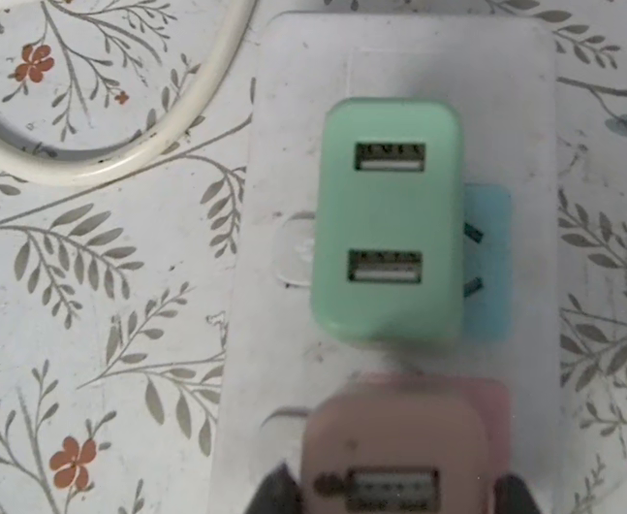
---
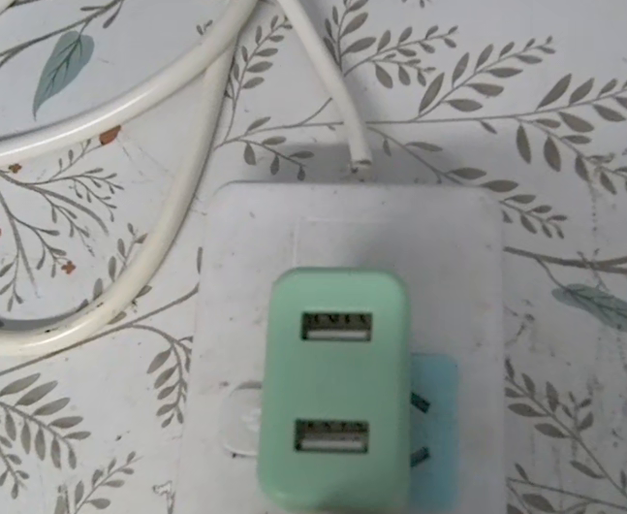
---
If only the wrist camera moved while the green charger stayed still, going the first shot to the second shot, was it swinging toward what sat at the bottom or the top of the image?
The top.
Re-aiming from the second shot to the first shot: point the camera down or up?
Down.
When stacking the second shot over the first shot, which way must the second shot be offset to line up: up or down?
Up.
